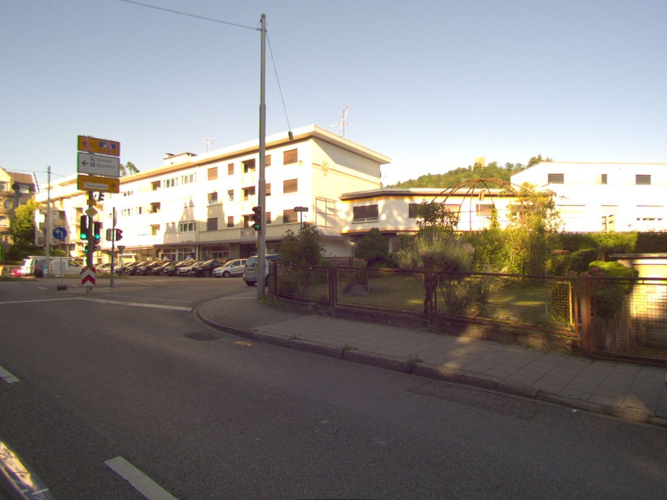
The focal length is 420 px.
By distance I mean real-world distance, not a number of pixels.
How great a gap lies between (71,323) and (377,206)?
30630 millimetres

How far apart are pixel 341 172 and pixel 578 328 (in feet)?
116

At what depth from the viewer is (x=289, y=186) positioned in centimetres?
3923

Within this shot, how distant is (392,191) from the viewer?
37366 millimetres

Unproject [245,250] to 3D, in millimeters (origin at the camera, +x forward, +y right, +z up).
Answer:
(43729, -9211, 2)

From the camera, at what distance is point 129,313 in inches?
468

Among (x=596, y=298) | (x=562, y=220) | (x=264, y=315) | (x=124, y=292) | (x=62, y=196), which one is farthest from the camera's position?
(x=62, y=196)

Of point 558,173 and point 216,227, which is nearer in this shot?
point 558,173

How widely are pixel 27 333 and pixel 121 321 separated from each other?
2216 mm

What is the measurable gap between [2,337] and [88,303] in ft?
23.0

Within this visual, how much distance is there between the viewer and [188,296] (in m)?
17.0

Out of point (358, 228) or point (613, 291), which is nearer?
point (613, 291)

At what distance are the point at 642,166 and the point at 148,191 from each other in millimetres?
56046

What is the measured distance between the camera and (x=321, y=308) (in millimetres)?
10150

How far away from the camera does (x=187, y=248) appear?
4841 centimetres

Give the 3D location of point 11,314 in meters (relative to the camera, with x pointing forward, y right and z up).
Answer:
(11.39, -8.77, -1.71)

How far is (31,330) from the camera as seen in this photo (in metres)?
8.79

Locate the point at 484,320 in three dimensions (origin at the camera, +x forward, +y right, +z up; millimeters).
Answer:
(7612, 2766, -1248)

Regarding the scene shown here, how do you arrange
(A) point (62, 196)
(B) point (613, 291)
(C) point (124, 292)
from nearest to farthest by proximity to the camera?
(B) point (613, 291)
(C) point (124, 292)
(A) point (62, 196)

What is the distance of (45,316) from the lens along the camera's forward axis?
1101cm

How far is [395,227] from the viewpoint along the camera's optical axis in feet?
124

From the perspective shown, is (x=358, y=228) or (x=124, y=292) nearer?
(x=124, y=292)

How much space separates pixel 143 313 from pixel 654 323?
13225 millimetres
